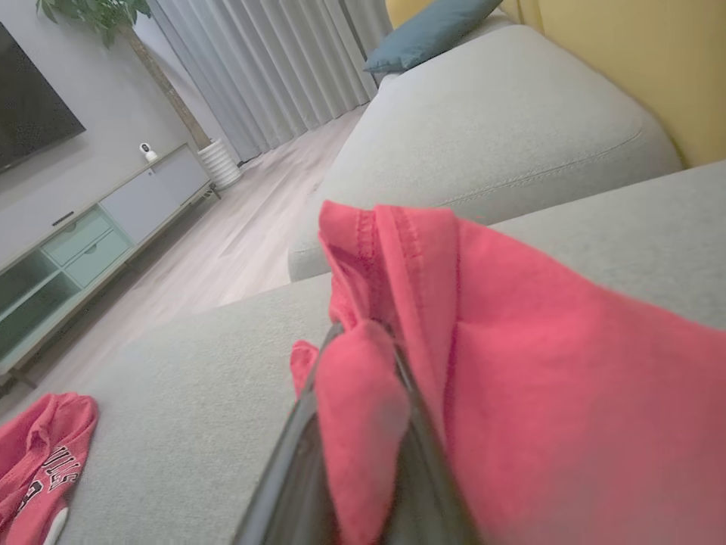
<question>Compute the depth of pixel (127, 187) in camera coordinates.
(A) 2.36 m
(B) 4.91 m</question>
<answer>A</answer>
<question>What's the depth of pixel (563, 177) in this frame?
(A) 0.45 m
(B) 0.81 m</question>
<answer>A</answer>
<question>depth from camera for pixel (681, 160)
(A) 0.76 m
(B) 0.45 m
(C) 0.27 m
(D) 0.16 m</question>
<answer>B</answer>
